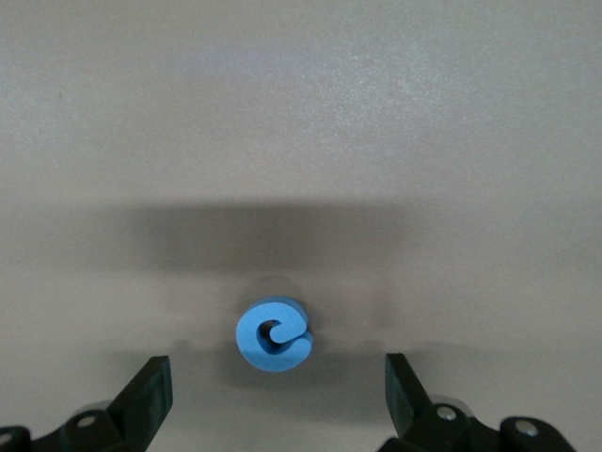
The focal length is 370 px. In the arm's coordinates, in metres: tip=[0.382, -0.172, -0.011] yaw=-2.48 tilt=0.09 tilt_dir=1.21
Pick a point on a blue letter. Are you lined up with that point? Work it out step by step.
Blue letter: at (272, 333)
Where the gripper would land: (279, 360)
Offset right in the picture ≈ -0.001 m
Offset up in the picture ≈ 0.015 m
Picture right, in the arm's axes = (cos(yaw), sin(yaw)) = (cos(-2.48), sin(-2.48)) = (-0.789, -0.614)
Picture up, in the arm's axes = (-sin(yaw), cos(yaw)) = (0.614, -0.789)
Move = offset right × picture right + offset up × picture up = -0.001 × (-0.789, -0.614) + 0.015 × (0.614, -0.789) = (0.010, -0.011) m
Target = tip + move = (0.382, -0.172) + (0.010, -0.011) = (0.392, -0.183) m
Length of the move = √(0.010² + (-0.011)²) = 0.015 m
Lined up (within 0.02 m)? 0.015 < 0.02, so yes
